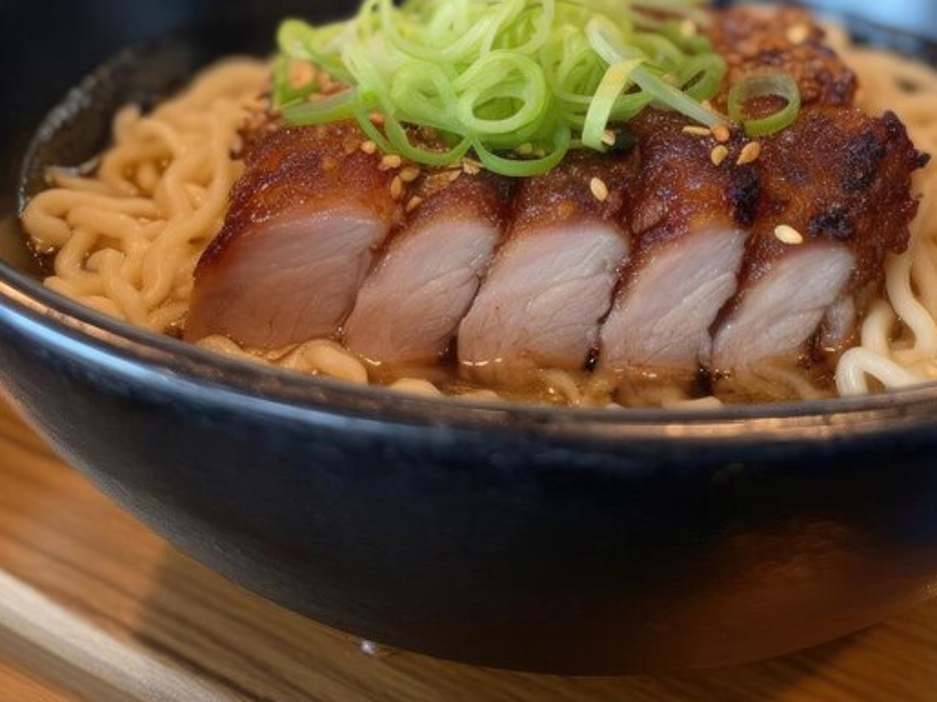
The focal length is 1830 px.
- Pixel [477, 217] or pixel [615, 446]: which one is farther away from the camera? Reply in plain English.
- The more distant is pixel [477, 217].
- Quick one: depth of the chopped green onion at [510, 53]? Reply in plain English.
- I'd say 0.326 meters.
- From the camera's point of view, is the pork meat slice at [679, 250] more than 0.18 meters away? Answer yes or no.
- Yes
